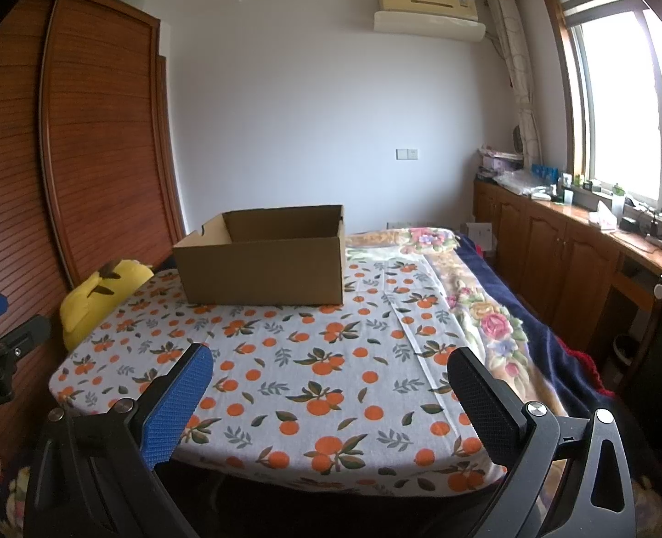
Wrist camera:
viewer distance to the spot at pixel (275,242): 43.5 centimeters
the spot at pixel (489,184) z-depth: 183.4 centimeters
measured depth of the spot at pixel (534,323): 72.4 centimeters
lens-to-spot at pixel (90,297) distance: 61.3 centimeters
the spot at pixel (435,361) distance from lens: 34.0 centimeters
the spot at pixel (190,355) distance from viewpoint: 9.4 centimeters
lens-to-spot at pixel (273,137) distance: 201.1 centimeters
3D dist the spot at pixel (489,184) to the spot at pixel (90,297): 238.4 centimeters
